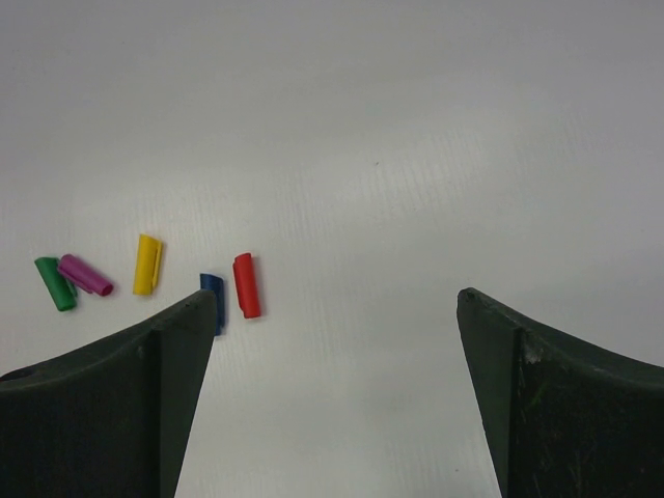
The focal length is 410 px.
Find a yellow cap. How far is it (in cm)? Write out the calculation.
Pixel: (148, 258)
Edges: (144, 295), (151, 237)
Apparent span = sqrt((151 - 144)^2 + (295 - 237)^2) = 58 px
Actual span: about 3.9 cm
Depth = focal length * actual span / apparent span = 410 * 3.9 / 58 = 27.6 cm
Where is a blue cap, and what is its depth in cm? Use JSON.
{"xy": [211, 282], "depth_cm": 26.7}
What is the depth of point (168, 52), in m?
0.311
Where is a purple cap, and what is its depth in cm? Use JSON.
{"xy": [73, 269], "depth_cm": 28.0}
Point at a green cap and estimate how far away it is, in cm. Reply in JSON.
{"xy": [63, 293], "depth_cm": 28.0}
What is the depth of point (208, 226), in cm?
28.2
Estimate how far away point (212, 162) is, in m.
0.290
